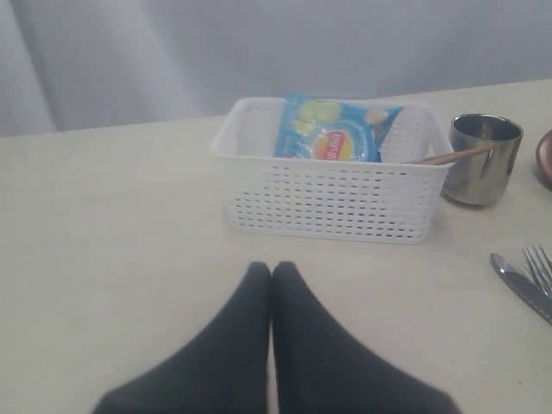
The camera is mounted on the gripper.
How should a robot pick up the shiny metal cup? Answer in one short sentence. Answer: Grip it firmly around its sides and keep it upright, since the smooth metal may be slippery.
Hey, which is nearer the camera, point (x=360, y=160) or point (x=166, y=65)? Answer: Point (x=360, y=160).
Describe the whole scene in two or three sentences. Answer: A pale table stands against a plain light wall, with a white perforated basket near the back holding a blue packet and a wooden-handled item. A shiny metal cup is beside the basket, and some cutlery lies at the right edge. The dark fingers of a gripper reach in from the bottom of the view.
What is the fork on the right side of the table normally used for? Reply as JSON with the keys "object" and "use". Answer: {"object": "fork", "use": "picking up and eating food"}
The wooden handle seen at (x=444, y=157) is less than 800 mm from camera, true? Return a boolean. Answer: True
What's the z-distance of the cup seen at (x=482, y=159) from the camera in mm? Answer: 412 mm.
